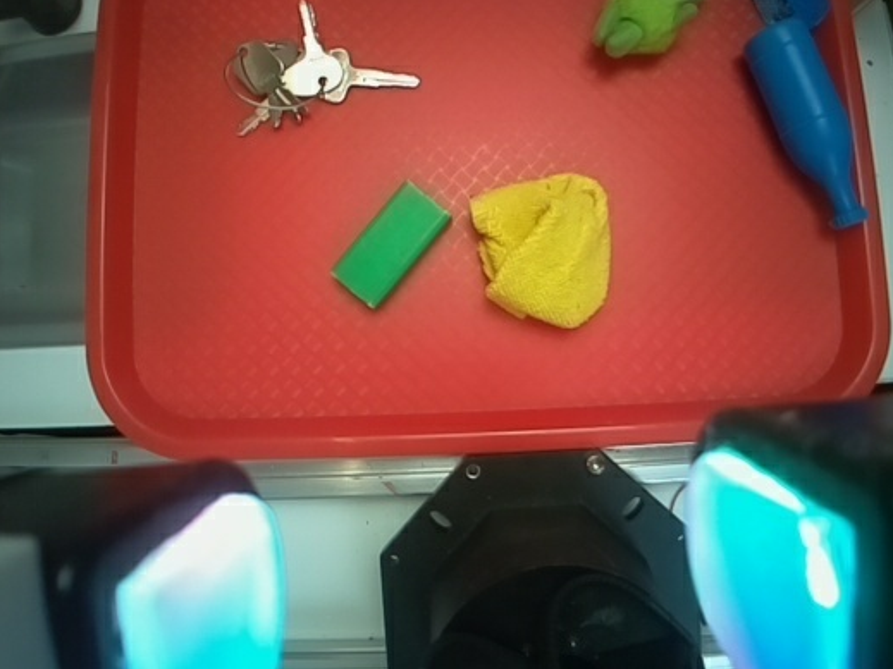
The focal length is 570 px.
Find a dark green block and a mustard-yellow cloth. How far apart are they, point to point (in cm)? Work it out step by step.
Dark green block: pixel (393, 241), depth ≈ 28.8 cm
Mustard-yellow cloth: pixel (548, 245), depth ≈ 27.2 cm
Offset in the image plane ≈ 7.7 cm
Depth offset = 28.8 - 27.2 = 1.6 cm
Straight-line distance = √(offset in the image plane² + depth offset²) = √(7.7² + 1.6²) = 7.9 cm
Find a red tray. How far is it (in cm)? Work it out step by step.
Position in the image: (486, 415)
Edge pixels: (89, 184), (870, 155)
Apparent size = √((870 - 89)² + (184 - 155)²) = 782 px
True size ≈ 40.8 cm
Distance = focal length · true size / apparent size = 570 · 40.8 / 782 = 29.7 cm
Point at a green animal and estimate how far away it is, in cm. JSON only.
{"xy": [651, 4], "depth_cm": 27.9}
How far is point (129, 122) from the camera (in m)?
0.297
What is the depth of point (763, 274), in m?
0.304
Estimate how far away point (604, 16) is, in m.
0.285
